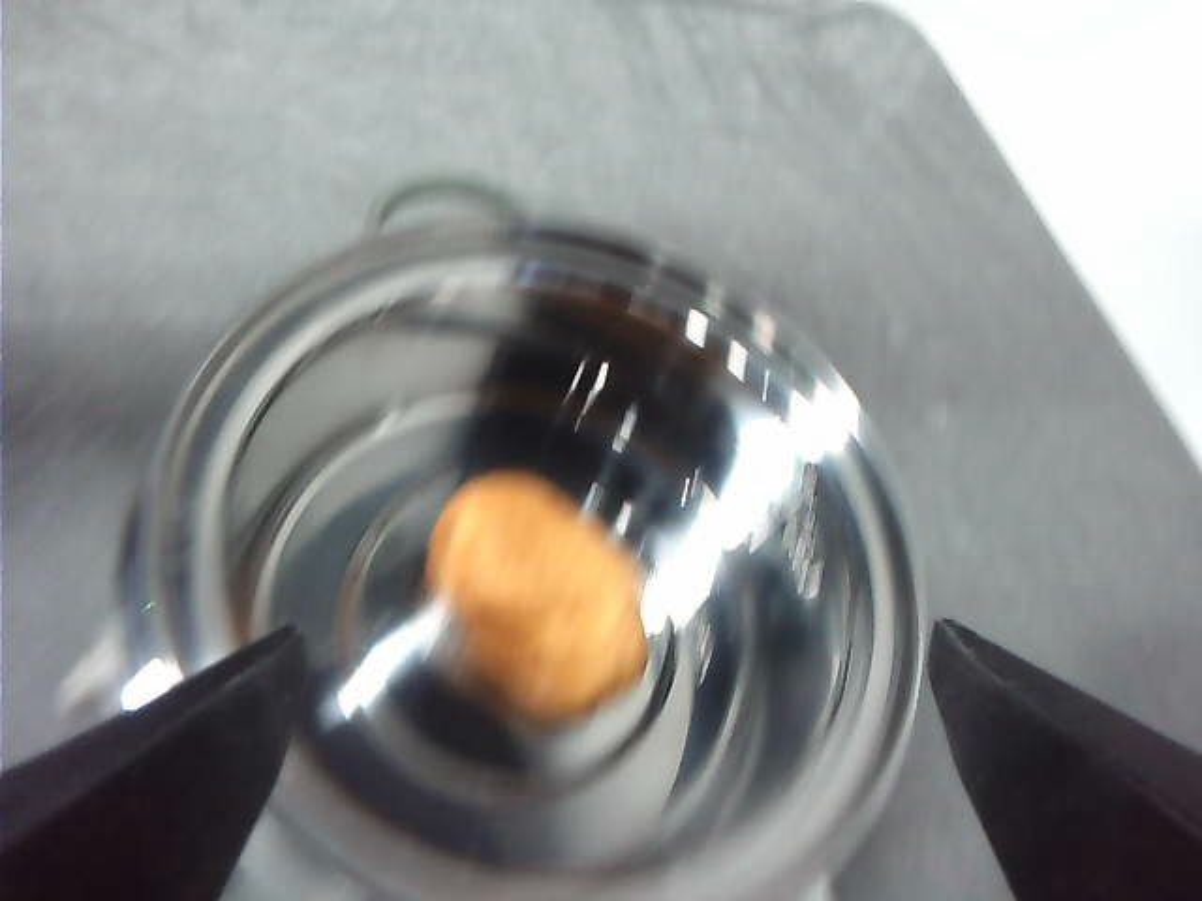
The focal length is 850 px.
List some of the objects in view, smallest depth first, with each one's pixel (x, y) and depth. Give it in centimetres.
1. orange round object: [545, 599]; 28.1 cm
2. shiny metal bowl: [303, 475]; 31.7 cm

